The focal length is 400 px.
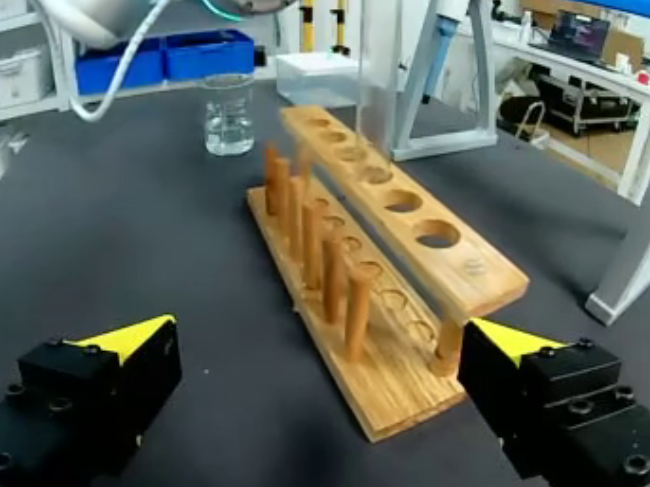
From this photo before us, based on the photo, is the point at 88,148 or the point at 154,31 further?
the point at 154,31

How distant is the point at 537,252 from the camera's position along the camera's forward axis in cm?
29.9

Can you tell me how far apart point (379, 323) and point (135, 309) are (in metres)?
0.157

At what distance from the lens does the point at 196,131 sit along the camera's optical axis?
500mm

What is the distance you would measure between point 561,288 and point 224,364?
238 mm

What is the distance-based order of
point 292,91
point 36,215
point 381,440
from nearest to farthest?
point 381,440 < point 36,215 < point 292,91

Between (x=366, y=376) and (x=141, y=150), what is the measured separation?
40.0cm

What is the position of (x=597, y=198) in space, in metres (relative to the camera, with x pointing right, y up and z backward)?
(0.305, 0.039, -0.370)

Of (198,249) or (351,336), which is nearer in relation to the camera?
(351,336)

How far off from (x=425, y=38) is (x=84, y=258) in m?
0.387

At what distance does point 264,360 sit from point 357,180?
0.372ft

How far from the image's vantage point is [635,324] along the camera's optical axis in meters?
0.223

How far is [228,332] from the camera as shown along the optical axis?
0.770ft

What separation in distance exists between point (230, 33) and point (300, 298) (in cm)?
215.9

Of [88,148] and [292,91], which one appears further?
[292,91]

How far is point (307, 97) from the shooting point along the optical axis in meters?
0.566

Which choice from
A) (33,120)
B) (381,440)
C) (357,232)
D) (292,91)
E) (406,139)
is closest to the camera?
(381,440)

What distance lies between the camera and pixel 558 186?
393mm

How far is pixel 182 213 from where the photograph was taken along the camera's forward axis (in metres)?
0.341

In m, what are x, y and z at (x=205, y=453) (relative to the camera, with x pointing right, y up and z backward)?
(-0.056, -0.104, -0.168)

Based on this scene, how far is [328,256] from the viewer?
0.662 ft

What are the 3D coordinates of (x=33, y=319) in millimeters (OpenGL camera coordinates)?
(-200, -61, -221)

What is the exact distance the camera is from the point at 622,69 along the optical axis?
1.399m
